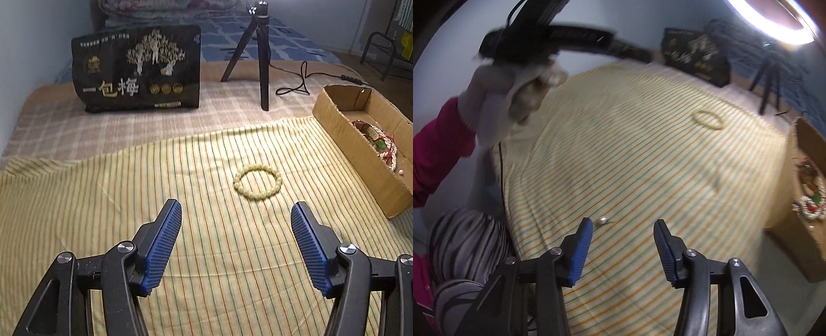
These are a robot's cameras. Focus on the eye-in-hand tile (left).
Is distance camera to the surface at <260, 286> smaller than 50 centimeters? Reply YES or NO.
YES

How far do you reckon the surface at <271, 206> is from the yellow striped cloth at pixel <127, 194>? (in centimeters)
18.1 centimeters

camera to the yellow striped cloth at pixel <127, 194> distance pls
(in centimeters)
26.7 centimeters

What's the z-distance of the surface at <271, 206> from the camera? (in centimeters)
26.1 centimeters

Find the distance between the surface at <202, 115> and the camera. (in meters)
0.374 meters

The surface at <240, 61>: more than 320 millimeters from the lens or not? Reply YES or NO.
YES

